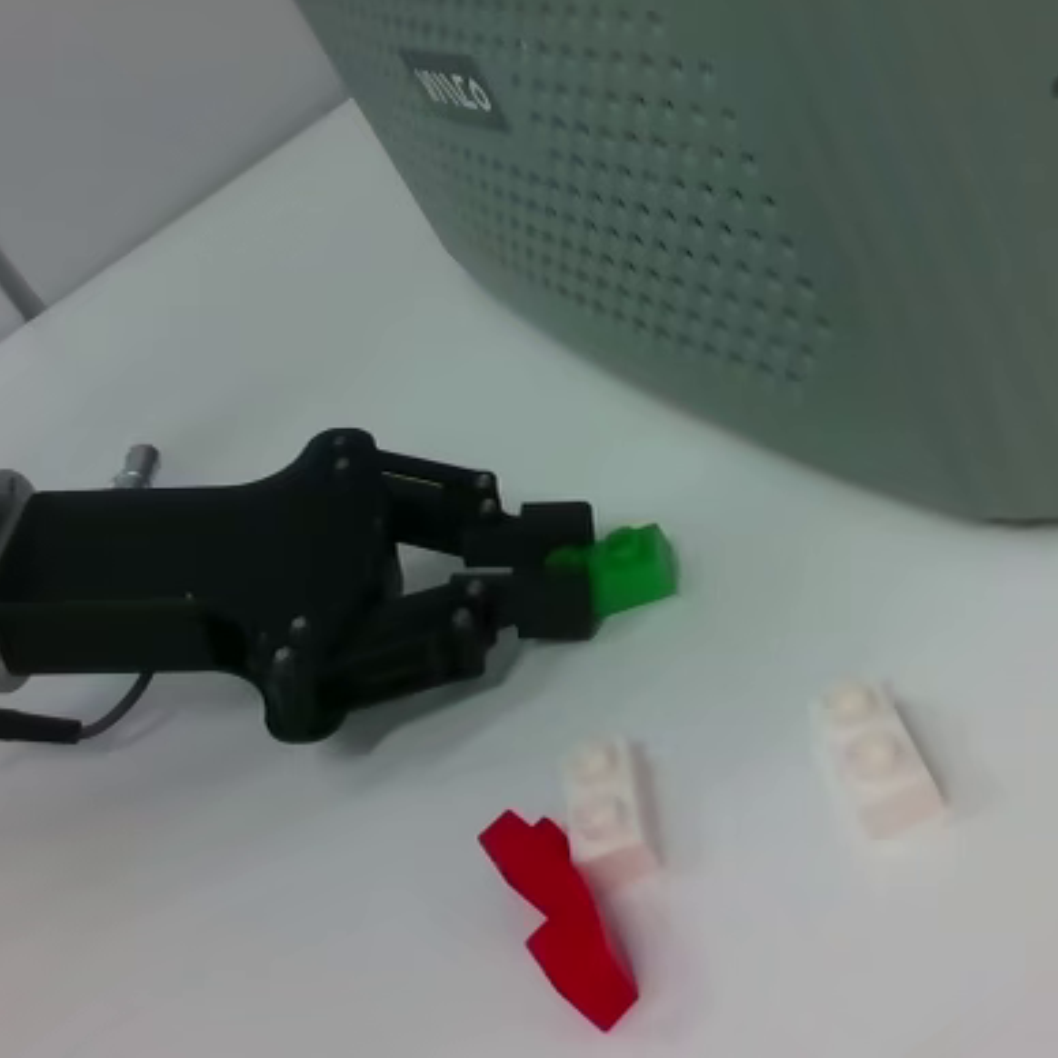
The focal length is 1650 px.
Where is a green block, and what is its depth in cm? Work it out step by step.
Pixel: (617, 568)
Endpoints: (605, 536), (635, 609)
Size in pixels = √((635 − 605)² + (609 − 536)²) = 79 px
True size ≈ 1.9 cm
Distance from the camera = focal length × true size ÷ size in pixels = 1650 × 1.9 ÷ 79 = 39.7 cm
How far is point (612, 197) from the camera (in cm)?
38.9
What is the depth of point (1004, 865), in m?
0.293
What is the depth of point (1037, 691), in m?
0.320
